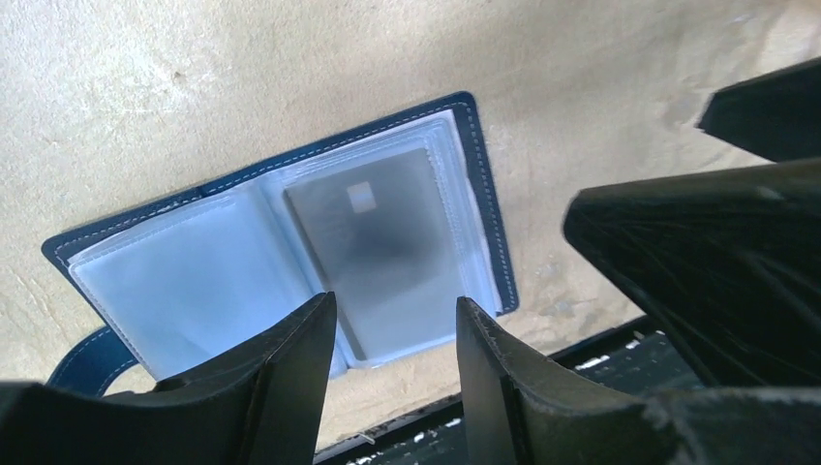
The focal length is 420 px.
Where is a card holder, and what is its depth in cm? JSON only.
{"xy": [360, 218], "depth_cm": 15.4}
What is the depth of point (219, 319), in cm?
15.2
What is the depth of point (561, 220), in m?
0.18
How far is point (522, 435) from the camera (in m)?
0.06
